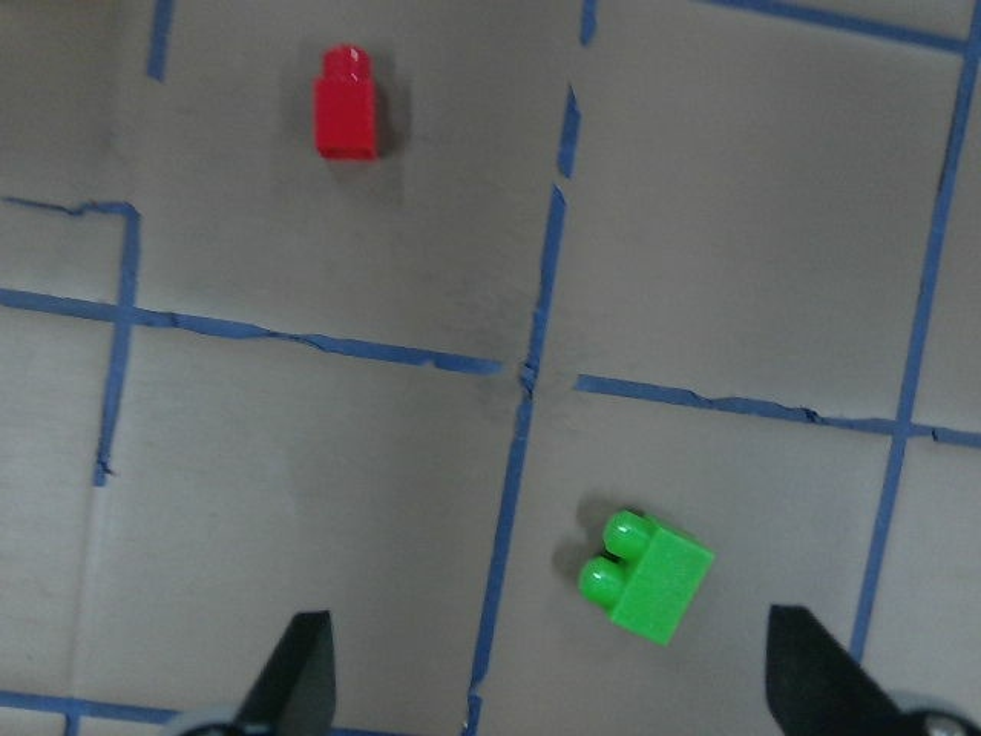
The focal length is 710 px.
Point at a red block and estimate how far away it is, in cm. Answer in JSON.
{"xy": [345, 88], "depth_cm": 37.7}
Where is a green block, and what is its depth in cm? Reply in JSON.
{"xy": [646, 589], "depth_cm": 41.2}
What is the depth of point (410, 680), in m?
0.441
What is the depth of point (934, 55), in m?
0.431
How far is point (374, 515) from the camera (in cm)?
43.0
